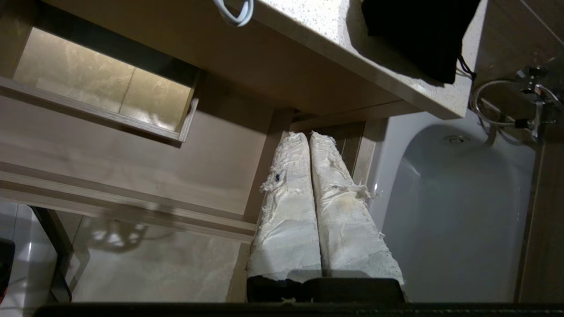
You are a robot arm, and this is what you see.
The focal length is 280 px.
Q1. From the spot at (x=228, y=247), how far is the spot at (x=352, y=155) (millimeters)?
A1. 681 millimeters

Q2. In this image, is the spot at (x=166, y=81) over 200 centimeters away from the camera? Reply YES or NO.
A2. NO

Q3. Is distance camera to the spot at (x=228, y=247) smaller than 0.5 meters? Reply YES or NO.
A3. NO

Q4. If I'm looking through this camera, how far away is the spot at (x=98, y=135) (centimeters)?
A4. 73.2 centimeters

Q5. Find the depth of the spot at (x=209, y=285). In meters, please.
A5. 1.110 meters

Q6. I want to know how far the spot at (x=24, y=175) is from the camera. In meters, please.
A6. 0.643 meters

